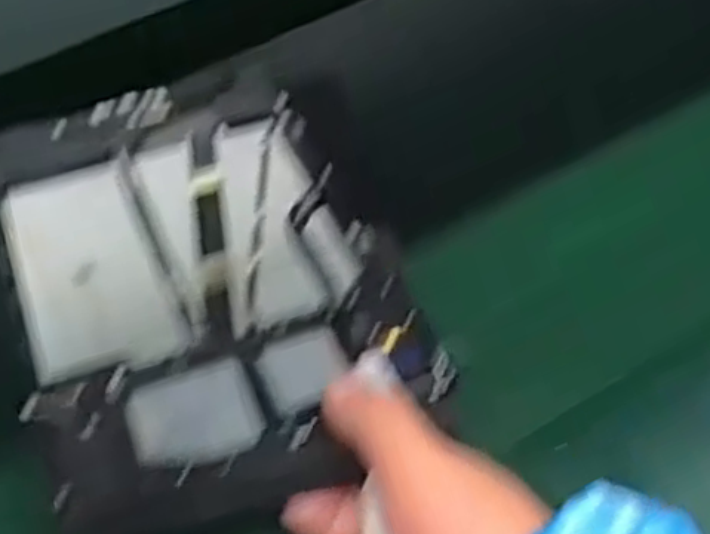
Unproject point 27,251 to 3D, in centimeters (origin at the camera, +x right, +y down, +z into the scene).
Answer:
(-14.3, -0.7, 44.5)

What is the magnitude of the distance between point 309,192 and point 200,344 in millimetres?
98

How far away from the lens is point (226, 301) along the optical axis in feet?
1.357

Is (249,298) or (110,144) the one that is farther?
(110,144)

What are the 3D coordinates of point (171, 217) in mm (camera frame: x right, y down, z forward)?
(-82, -22, 450)

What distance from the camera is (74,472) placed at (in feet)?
1.158

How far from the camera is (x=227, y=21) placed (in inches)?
26.27

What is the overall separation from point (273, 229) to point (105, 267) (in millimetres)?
73

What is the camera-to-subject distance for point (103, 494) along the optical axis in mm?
348

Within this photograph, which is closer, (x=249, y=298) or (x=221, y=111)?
(x=249, y=298)

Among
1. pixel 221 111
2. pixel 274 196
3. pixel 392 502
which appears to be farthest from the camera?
pixel 221 111

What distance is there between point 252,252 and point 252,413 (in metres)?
0.087

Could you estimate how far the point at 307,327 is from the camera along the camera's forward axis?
1.306 feet

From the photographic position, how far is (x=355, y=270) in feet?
1.372

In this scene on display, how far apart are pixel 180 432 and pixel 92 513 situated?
42 mm

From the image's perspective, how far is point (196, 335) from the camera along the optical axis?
1.310 feet

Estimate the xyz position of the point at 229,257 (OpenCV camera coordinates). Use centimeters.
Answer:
(-5.4, -0.4, 43.4)

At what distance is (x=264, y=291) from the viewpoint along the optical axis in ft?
1.364

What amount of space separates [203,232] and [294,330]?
75mm

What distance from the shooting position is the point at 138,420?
37.1cm

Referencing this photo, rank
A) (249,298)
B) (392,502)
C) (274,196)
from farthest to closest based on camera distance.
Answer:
(274,196) → (249,298) → (392,502)

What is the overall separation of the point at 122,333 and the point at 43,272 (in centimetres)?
5.6

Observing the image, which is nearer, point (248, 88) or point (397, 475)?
point (397, 475)
